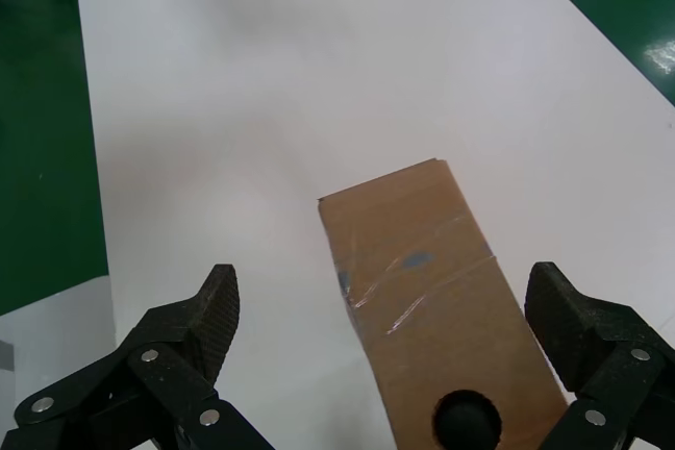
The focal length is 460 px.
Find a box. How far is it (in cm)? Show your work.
Pixel: (431, 302)
Endpoints: (366, 353), (515, 299)
Apparent size = sqrt((515 - 366)^2 + (353 - 299)^2) = 158 px
Actual size ≈ 5.2 cm
Distance from the camera = focal length * actual size / apparent size = 460 * 5.2 / 158 = 15.1 cm
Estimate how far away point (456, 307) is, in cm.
15.1
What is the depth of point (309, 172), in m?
0.47
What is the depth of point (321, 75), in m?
0.52
